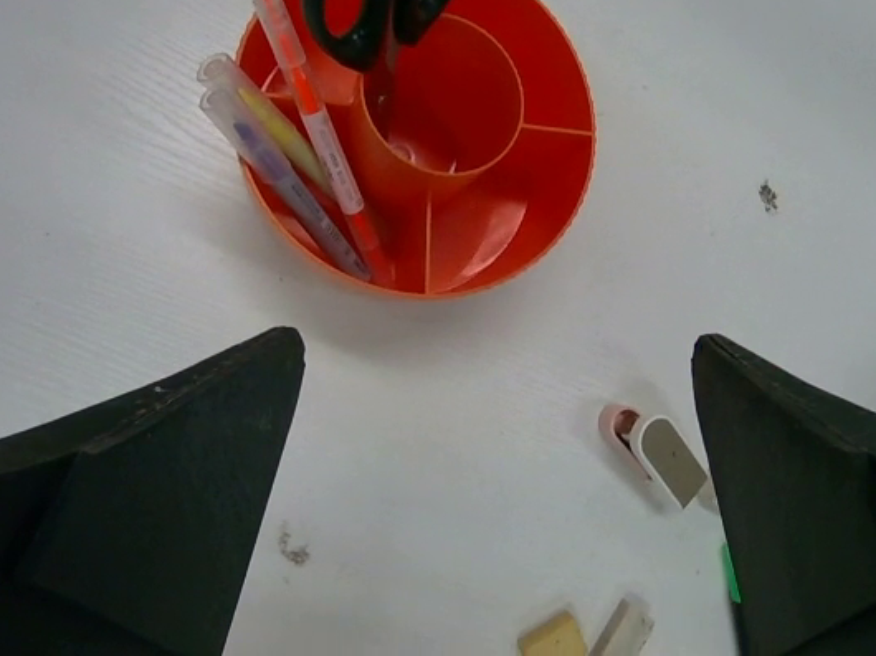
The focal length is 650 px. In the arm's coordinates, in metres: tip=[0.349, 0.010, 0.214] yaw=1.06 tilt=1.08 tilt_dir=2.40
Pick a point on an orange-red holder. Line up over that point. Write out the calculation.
Orange-red holder: at (448, 185)
Spot straight below the gripper: (360, 356)
Offset right in the picture ≈ 0.014 m
Offset up in the picture ≈ 0.063 m
Picture right, in the arm's axes = (cos(yaw), sin(yaw)) = (cos(1.06), sin(1.06)) = (0.489, 0.872)
Picture up, in the arm's axes = (-sin(yaw), cos(yaw)) = (-0.872, 0.489)
Move = offset right × picture right + offset up × picture up = 0.014 × (0.489, 0.872) + 0.063 × (-0.872, 0.489) = (-0.048, 0.043) m
Target = tip + move = (0.349, 0.010) + (-0.048, 0.043) = (0.301, 0.053) m
Length of the move = √((-0.048)² + 0.043²) = 0.064 m
Lined up before the move (within 0.02 m)? 0.064 ≥ 0.02, so no
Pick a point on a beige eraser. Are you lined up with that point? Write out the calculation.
Beige eraser: at (562, 632)
Spot straight below the gripper: (360, 356)
Offset right in the picture ≈ 0.109 m
Offset up in the picture ≈ -0.145 m
Picture right, in the arm's axes = (cos(yaw), sin(yaw)) = (cos(1.06), sin(1.06)) = (0.489, 0.872)
Picture up, in the arm's axes = (-sin(yaw), cos(yaw)) = (-0.872, 0.489)
Move = offset right × picture right + offset up × picture up = 0.109 × (0.489, 0.872) + (-0.145) × (-0.872, 0.489) = (0.180, 0.024) m
Target = tip + move = (0.349, 0.010) + (0.180, 0.024) = (0.529, 0.034) m
Length of the move = √(0.180² + 0.024²) = 0.182 m
Lined up (within 0.02 m)? 0.182 ≥ 0.02, so no
